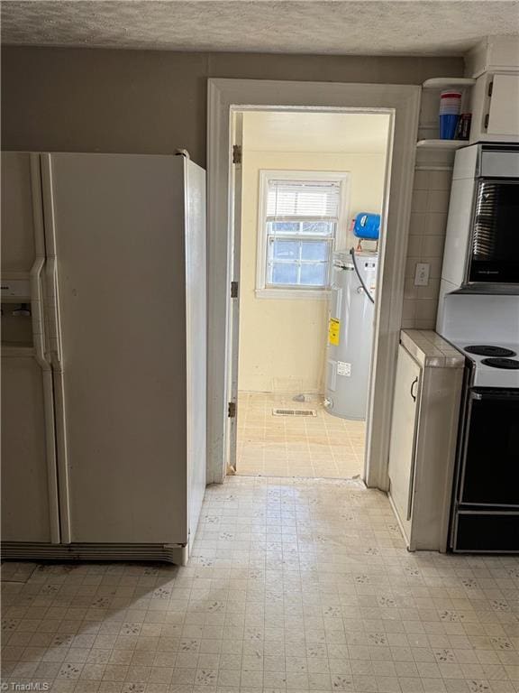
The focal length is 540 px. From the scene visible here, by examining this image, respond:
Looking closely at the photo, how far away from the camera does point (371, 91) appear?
101 inches

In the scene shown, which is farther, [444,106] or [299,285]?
[299,285]

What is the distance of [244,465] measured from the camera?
334 centimetres

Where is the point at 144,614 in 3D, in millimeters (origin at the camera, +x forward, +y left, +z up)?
(2025, 431, -1005)

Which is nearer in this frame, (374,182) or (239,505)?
(239,505)

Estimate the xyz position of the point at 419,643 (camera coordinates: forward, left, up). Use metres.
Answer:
(1.92, -0.57, -1.06)

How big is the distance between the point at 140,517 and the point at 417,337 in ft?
5.02

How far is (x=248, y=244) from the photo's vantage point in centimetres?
470

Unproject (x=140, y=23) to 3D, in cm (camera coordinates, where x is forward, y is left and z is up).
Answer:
(216, 48, 129)

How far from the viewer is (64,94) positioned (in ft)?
8.39

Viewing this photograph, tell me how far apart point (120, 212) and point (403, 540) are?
191 centimetres

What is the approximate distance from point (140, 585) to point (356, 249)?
9.95 feet

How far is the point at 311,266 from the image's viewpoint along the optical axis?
15.6ft

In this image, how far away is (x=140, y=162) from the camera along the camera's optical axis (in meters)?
1.96

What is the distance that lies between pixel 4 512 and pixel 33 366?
639mm

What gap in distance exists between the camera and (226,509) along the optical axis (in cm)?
278

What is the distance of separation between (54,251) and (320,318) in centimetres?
306

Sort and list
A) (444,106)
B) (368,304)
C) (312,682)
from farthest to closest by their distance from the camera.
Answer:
(368,304) > (444,106) > (312,682)

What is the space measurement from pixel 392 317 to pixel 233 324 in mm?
848

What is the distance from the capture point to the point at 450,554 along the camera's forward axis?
2432 millimetres

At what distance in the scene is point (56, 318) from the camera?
80.7 inches

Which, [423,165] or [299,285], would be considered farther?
[299,285]

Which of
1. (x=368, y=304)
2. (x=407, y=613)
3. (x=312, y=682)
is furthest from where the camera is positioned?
(x=368, y=304)
